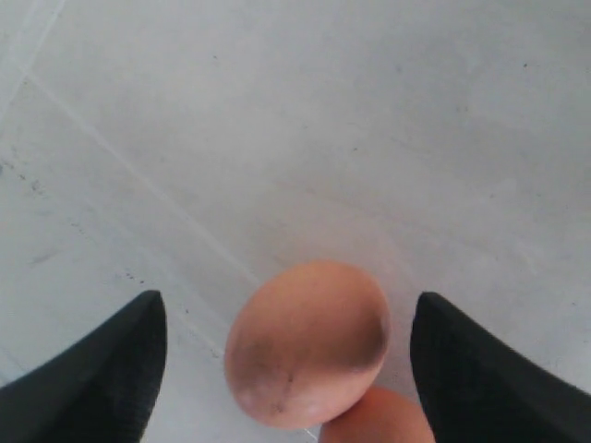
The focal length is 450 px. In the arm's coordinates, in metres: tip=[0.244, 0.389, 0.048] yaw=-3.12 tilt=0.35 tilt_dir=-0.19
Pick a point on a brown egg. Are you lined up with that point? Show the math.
Brown egg: pixel (306, 343)
Where the gripper would land: (293, 320)
Offset right in the picture ≈ 0.004 m
Offset up in the picture ≈ -0.004 m
Picture right, in the arm's axes = (cos(yaw), sin(yaw)) = (cos(-3.12), sin(-3.12)) = (-1.000, -0.022)
Picture up, in the arm's axes = (-sin(yaw), cos(yaw)) = (0.022, -1.000)
Move = offset right * picture right + offset up * picture up = 0.004 * (-1.000, -0.022) + (-0.004) * (0.022, -1.000) = (-0.004, 0.004) m
Target = tip + move = (0.244, 0.389) + (-0.004, 0.004) = (0.240, 0.393) m
Length of the move = sqrt((-0.004)^2 + 0.004^2) = 0.006 m
Lined up (within 0.02 m)? 0.006 < 0.02, so yes
